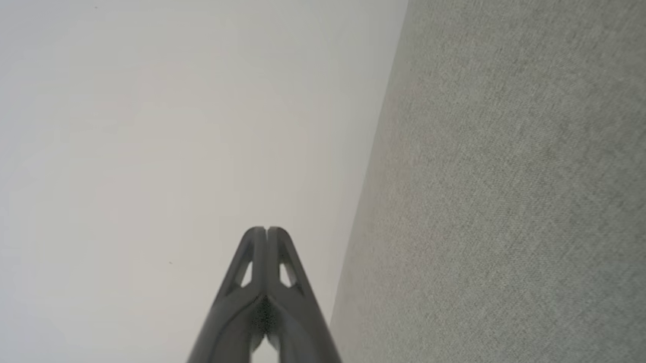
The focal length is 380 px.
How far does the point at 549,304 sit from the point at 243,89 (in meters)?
0.438

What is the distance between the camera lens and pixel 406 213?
310mm

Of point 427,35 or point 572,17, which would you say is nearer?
point 572,17

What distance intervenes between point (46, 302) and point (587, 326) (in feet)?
2.428

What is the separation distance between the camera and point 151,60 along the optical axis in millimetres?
470

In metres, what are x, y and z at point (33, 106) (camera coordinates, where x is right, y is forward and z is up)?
(-0.396, 0.455, 0.103)

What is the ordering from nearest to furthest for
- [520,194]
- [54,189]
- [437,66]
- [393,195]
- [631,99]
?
[631,99] → [520,194] → [437,66] → [393,195] → [54,189]

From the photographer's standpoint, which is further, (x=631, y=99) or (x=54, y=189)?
(x=54, y=189)

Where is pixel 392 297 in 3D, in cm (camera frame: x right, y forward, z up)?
(5.8, 33.7, -10.0)

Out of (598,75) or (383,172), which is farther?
(383,172)

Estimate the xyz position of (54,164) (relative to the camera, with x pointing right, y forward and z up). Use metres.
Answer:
(-0.393, 0.495, 0.024)

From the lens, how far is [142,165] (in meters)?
0.528

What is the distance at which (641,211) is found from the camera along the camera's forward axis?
0.139 meters

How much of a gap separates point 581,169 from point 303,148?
43.4cm

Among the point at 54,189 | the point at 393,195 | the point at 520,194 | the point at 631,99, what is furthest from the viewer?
the point at 54,189

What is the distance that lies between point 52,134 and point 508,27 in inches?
21.62

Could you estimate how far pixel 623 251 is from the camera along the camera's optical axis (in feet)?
0.477

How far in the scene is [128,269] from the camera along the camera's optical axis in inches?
23.71

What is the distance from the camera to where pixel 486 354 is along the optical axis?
0.214 metres

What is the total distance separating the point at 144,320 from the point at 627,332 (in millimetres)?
702

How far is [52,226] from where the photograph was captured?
0.534 metres

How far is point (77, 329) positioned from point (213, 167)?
412 millimetres

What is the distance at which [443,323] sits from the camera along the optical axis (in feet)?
0.839
